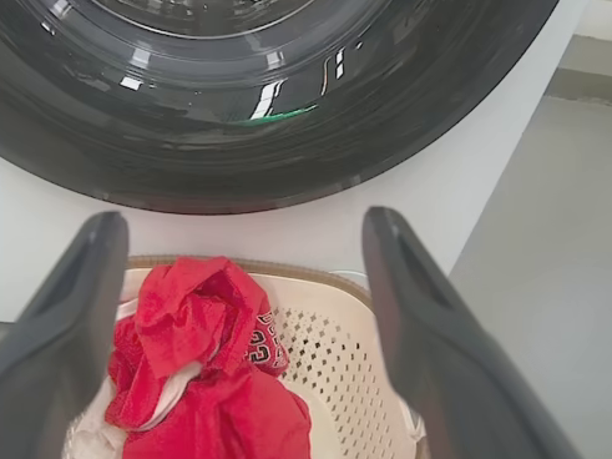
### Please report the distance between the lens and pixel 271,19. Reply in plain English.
It's about 45.7cm away.

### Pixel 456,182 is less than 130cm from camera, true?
yes

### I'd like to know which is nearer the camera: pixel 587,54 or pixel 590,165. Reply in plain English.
Closer: pixel 590,165

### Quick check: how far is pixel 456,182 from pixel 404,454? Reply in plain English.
It comes to 23.9cm.

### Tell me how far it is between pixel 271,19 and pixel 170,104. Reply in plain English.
It's about 10.3cm.

